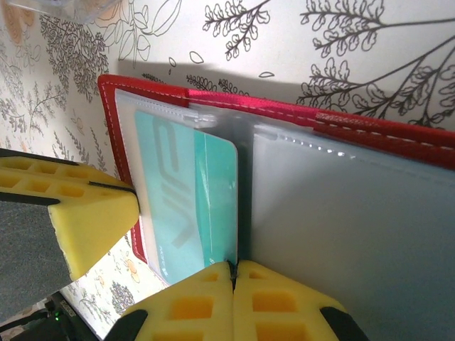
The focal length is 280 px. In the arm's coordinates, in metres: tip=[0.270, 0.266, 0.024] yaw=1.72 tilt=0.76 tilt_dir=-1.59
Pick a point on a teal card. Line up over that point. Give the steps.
Teal card: at (185, 199)
Spot straight below the gripper: (256, 258)
Gap right in the picture ≈ -0.023 m
Gap up in the picture ≈ 0.022 m
Picture right, in the arm's axes = (cos(yaw), sin(yaw)) = (cos(1.72), sin(1.72)) = (-0.149, 0.989)
Picture up, in the arm's axes = (-sin(yaw), cos(yaw)) = (-0.989, -0.149)
Move = gap right × picture right + gap up × picture up = -0.023 × (-0.149, 0.989) + 0.022 × (-0.989, -0.149) = (-0.018, -0.026) m
Goal = tip + move = (0.270, 0.266) + (-0.018, -0.026) = (0.252, 0.240) m
Length of the move = √((-0.018)² + (-0.026)²) = 0.032 m
Lined up already (within 0.02 m)? 0.032 ≥ 0.02, so no
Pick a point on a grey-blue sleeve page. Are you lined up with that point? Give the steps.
Grey-blue sleeve page: at (341, 221)
Spot straight below the gripper: (256, 258)
Gap right in the picture ≈ 0.032 m
Gap up in the picture ≈ 0.032 m
Picture right, in the arm's axes = (cos(yaw), sin(yaw)) = (cos(1.72), sin(1.72)) = (-0.149, 0.989)
Picture up, in the arm's axes = (-sin(yaw), cos(yaw)) = (-0.989, -0.149)
Move = gap right × picture right + gap up × picture up = 0.032 × (-0.149, 0.989) + 0.032 × (-0.989, -0.149) = (-0.036, 0.027) m
Goal = tip + move = (0.270, 0.266) + (-0.036, 0.027) = (0.234, 0.293) m
Length of the move = √((-0.036)² + 0.027²) = 0.045 m
Lined up (within 0.02 m)? 0.045 ≥ 0.02, so no
